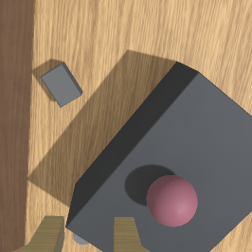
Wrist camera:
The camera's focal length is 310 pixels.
Given the block at (61, 84) and the ball at (171, 201), the farther one from the lens is the block.
From the lens, the box at (190, 149) is about 277 mm away.
The direct distance between the ball at (171, 201) and the block at (61, 84) works out to 163 mm.
The point at (133, 24) lies at roughly 327 mm from the camera.
The camera is separated from the point at (116, 65) by 339 mm.
The distance between the lens and the point at (55, 182) is 379 mm.
The point at (67, 35) sits 327 mm from the camera.
Looking through the camera, the point at (146, 20) is about 327 mm away.
